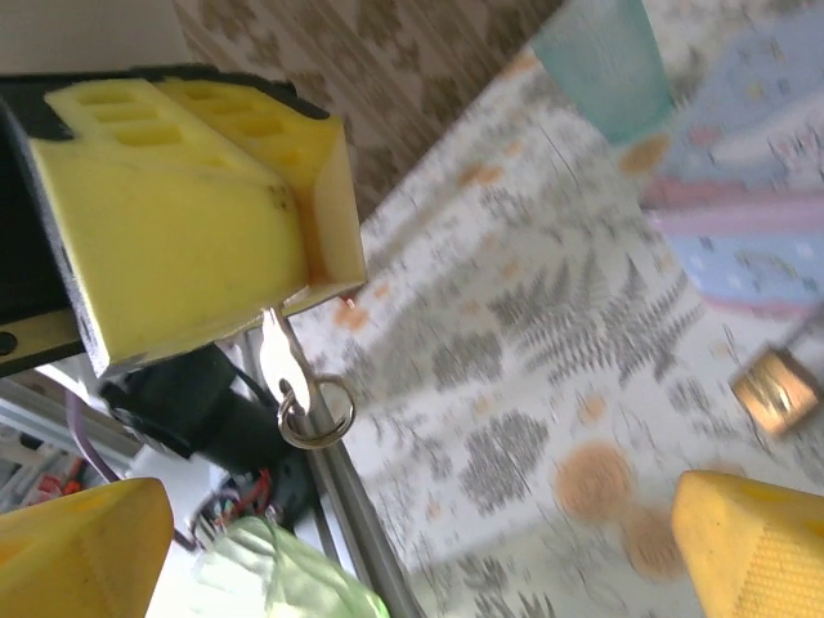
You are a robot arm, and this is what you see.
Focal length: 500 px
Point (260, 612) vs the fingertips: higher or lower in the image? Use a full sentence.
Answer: In the image, point (260, 612) appears lower than the fingertips.
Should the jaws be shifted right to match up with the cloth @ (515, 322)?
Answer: Yes.
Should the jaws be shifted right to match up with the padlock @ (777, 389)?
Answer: Yes.
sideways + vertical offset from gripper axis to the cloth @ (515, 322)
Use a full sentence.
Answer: Aligning the claw with the cloth @ (515, 322) in the end effector's frame takes 7.2 cm to the right and 8.9 cm down.
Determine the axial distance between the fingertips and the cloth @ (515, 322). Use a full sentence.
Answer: The gripper's remaining advance to be level with the cloth @ (515, 322) is 25.0 cm.
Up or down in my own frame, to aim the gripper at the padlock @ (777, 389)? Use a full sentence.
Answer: In the tool frame, pointing straight at the padlock @ (777, 389) requires the gripper to move down.
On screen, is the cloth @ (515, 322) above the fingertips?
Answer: Yes.
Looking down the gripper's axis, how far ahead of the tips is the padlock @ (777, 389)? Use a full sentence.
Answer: The axial distance from the jaws to the padlock @ (777, 389) is 9.7 cm.
